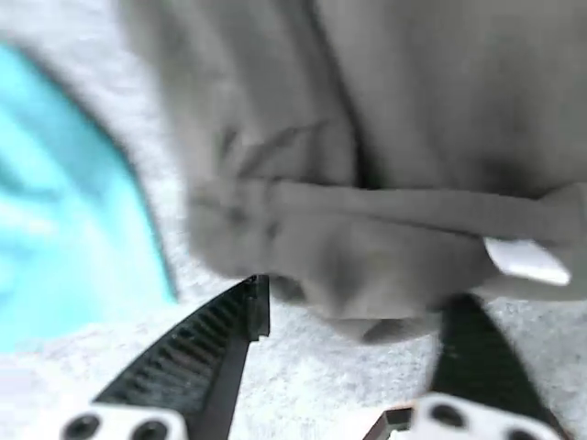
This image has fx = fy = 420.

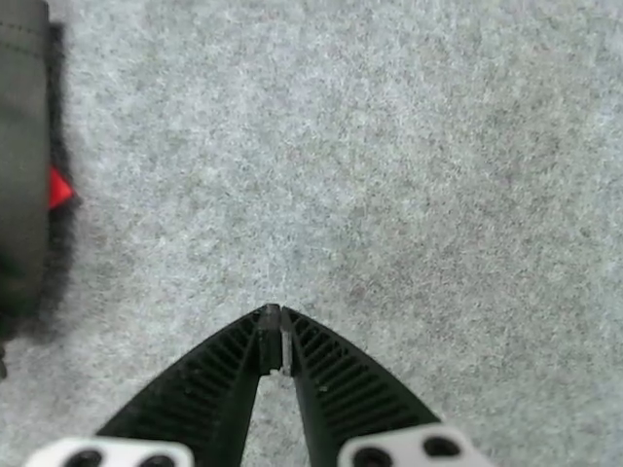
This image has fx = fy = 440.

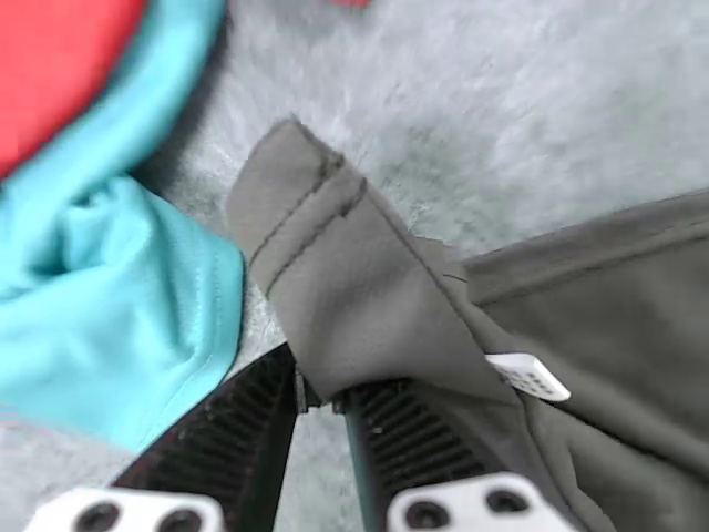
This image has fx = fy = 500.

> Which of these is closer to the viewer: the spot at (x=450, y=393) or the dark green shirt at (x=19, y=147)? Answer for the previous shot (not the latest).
dark green shirt at (x=19, y=147)
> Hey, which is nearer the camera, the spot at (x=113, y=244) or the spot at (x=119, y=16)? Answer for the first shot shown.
spot at (x=119, y=16)
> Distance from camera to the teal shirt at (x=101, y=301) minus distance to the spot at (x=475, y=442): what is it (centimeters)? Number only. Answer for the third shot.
5.9
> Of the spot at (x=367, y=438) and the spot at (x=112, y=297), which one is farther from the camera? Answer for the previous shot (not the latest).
spot at (x=112, y=297)
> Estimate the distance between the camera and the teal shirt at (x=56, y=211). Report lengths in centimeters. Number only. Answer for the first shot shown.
11.1
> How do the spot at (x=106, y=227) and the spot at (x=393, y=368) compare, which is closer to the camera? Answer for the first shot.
spot at (x=106, y=227)
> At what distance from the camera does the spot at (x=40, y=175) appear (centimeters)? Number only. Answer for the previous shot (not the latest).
13.9
